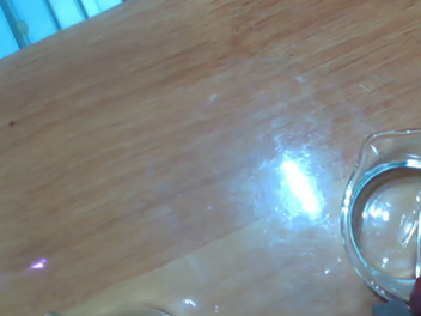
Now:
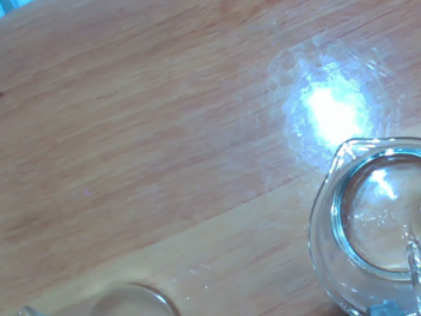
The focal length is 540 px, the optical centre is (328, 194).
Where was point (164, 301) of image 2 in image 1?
out of view
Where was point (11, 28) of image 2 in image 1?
[25, 61]
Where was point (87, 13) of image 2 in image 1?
[103, 47]
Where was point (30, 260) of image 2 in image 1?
[34, 287]
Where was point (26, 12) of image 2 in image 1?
[41, 47]
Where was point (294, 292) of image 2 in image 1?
[306, 308]
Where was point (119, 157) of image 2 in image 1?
[130, 181]
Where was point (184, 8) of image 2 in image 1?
[197, 42]
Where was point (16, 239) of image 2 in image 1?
[19, 267]
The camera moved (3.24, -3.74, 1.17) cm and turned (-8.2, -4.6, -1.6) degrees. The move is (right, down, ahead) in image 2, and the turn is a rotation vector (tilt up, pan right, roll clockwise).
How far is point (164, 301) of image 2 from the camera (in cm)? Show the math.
Match in image 1: out of view, so can't triangulate
Depth ≈ 32.9 cm
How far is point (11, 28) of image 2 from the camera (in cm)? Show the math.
Match in image 1: (25, 61)
Lens distortion: small
Without the rotation = (25, 61) rotated by (8.2, 4.6, 1.6) degrees = (72, -25)
Shift in x = 72 - 11 = 61 px
Pixels from centre = 72 - 328 = -256 px
Depth = (focal length * move right - pixels from centre * move ahead) / shift = (540 * 3.24 - (-256) * 1.17) / 61 = (1749.6 - (-299.52)) / 61 = 2049.12 / 61 = 33.6 cm
